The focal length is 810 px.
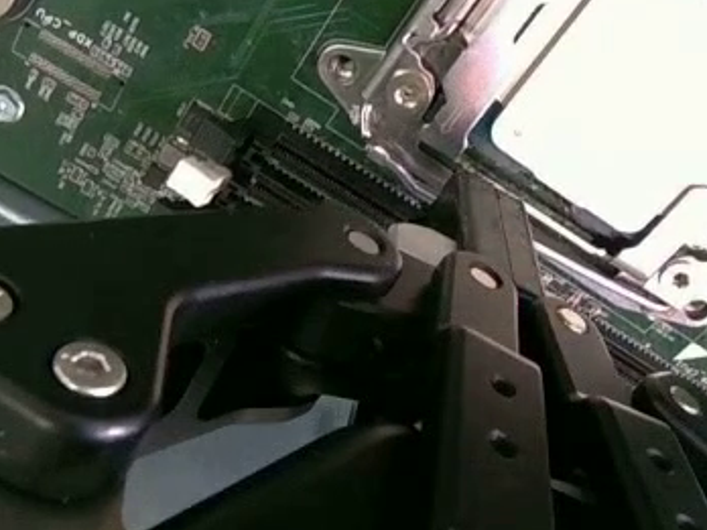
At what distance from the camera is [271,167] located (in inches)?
6.46

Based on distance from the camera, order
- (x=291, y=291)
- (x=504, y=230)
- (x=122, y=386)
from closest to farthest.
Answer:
(x=122, y=386) → (x=291, y=291) → (x=504, y=230)

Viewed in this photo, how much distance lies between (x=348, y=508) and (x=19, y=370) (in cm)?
3.1

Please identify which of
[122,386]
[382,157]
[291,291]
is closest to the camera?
[122,386]

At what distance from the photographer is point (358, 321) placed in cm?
10.8

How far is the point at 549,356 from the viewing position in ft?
0.364

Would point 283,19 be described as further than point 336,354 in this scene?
Yes

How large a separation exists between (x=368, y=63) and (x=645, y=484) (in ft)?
0.320

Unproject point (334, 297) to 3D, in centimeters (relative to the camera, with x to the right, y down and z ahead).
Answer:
(-0.2, 0.4, 10.6)

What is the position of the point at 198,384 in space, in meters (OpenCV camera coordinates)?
(-0.019, 0.015, 0.099)

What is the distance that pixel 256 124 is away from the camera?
0.159m

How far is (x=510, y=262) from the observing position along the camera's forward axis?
0.130 m

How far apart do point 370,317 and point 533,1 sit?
68mm

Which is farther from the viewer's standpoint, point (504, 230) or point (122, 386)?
point (504, 230)

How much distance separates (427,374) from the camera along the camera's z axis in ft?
0.313

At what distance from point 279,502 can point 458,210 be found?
7.9cm

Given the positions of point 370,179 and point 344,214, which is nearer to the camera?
point 344,214

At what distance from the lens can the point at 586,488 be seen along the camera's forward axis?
0.091 m

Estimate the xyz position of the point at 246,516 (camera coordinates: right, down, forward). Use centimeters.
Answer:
(-0.9, 2.2, 7.0)

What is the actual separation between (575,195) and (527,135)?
0.016 m

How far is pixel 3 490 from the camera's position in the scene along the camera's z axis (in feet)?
0.236

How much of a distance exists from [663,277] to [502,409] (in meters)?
0.092

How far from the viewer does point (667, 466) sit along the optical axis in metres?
0.090
